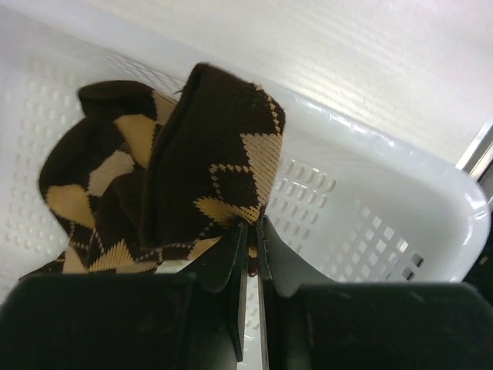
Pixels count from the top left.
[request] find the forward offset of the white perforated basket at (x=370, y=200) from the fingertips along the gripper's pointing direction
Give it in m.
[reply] Around 0.076 metres forward.
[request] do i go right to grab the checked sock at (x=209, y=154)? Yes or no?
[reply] no
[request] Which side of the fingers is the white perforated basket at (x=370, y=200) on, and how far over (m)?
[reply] Should be 0.102 metres to the right.
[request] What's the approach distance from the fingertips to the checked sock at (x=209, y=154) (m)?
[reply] Looks like 0.016 metres.
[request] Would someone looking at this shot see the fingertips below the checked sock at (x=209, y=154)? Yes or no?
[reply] Yes.
